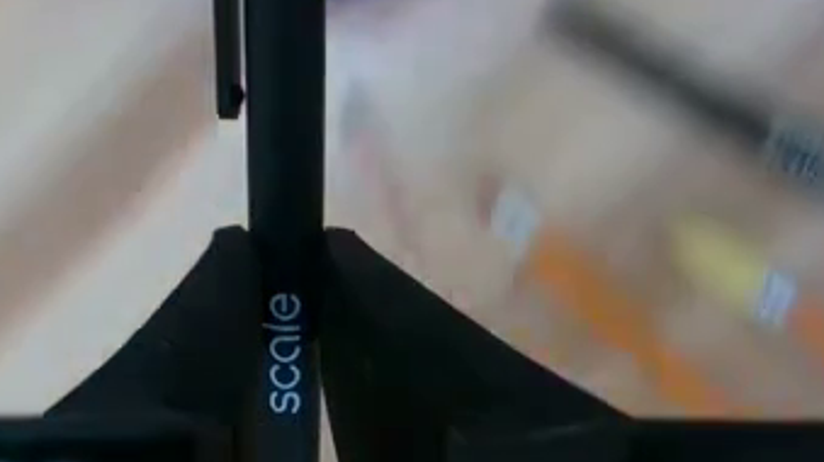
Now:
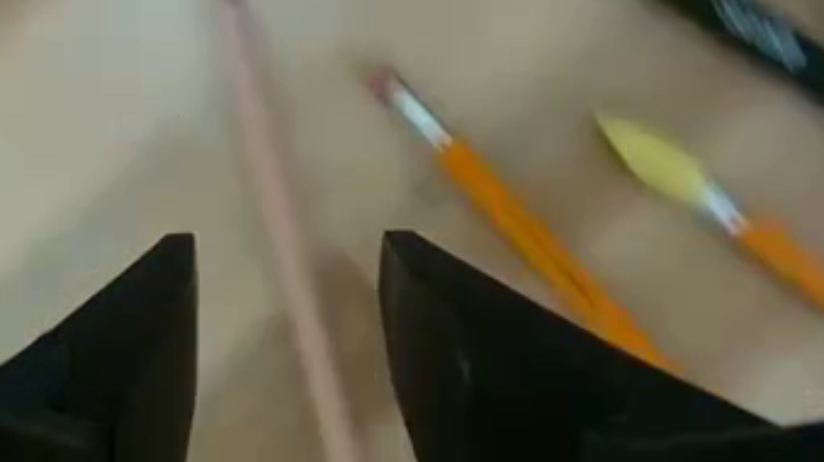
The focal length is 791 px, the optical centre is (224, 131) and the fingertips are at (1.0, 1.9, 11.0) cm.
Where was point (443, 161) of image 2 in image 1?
[536, 248]
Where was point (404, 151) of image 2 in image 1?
[507, 244]
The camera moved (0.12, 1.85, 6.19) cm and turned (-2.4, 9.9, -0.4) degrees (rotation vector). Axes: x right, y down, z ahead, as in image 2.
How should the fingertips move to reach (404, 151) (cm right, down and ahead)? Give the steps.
Same point in image 1: (507, 244)
Lens distortion: small
Without the rotation = (507, 244) rotated by (2.4, -9.9, 0.4) degrees = (359, 207)
Parallax in y = 207 - 151 = 56 px
Pixels from centre = 207 - 131 = 76 px
Depth = (focal length * move down - pixels from centre * move ahead) / parallax = (791 * 1.85 - 76 * 6.19) / 56 = (1463.35 - 470.44) / 56 = 992.91 / 56 = 17.7 cm
Right of the camera = (x - centre x) * depth / focal length = (404 - 224) * 17.7 / 791 = 4.0 cm
Down from the camera = (y - centre y) * depth / focal length = (151 - 131) * 17.7 / 791 = 0.4 cm
Offset = (right, down, depth) - fingertips = (4.0, 0.4, 17.7) - (1.0, 1.9, 11.0) = (3.0, -1.5, 6.7) cm
Between the fingers? no
